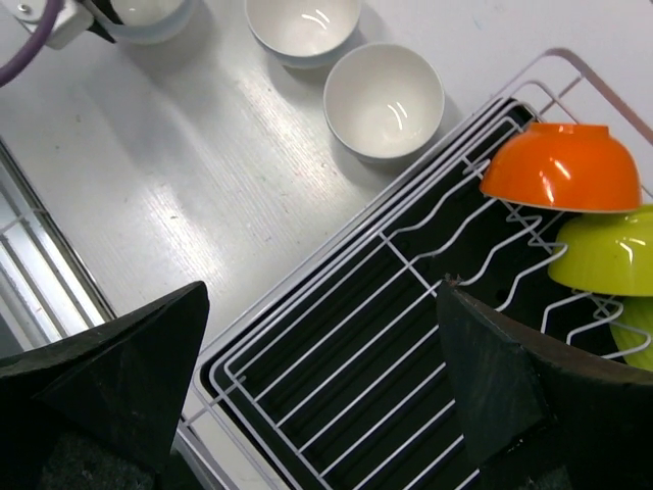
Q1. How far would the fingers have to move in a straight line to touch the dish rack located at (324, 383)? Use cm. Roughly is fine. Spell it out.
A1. Twenty-four centimetres.

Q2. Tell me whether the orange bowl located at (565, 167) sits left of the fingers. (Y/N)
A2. N.

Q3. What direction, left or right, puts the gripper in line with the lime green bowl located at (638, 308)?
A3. Right.

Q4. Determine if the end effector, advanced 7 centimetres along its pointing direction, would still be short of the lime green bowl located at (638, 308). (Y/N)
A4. Y.

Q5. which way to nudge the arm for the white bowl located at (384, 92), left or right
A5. Right.

